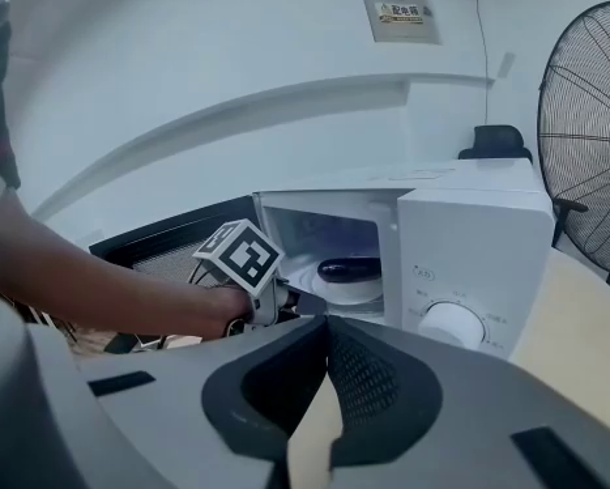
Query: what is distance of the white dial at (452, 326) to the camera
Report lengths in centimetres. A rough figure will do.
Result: Depth: 9 cm.
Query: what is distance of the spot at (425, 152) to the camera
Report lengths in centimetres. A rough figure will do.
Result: Depth: 100 cm.
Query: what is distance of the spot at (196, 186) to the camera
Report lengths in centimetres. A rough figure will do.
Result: Depth: 120 cm.
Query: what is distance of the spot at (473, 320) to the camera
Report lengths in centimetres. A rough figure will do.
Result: Depth: 9 cm.
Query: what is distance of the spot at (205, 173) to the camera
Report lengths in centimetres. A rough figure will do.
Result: Depth: 116 cm.
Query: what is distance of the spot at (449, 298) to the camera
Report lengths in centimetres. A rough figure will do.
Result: Depth: 10 cm.
